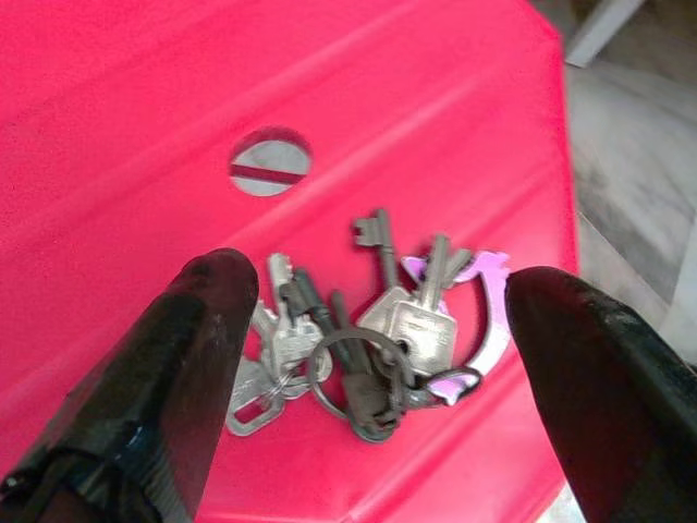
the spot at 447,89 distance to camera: 18 cm
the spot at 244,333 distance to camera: 9 cm
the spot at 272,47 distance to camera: 18 cm
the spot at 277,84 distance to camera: 17 cm
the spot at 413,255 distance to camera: 16 cm
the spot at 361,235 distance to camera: 16 cm
